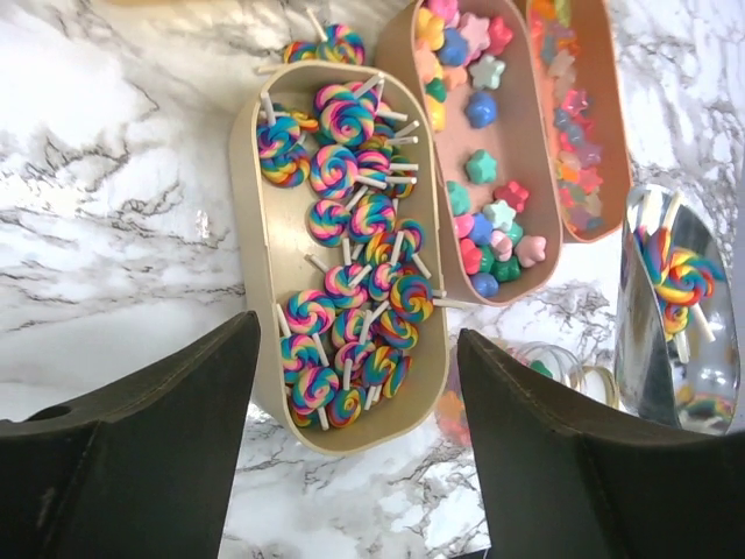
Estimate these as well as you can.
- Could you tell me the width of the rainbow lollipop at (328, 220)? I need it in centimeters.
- 2.2 cm
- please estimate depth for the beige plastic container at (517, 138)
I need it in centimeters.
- 31.6 cm
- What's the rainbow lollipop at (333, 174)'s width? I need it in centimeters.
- 2.5 cm
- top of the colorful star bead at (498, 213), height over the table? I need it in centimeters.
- 2.3 cm
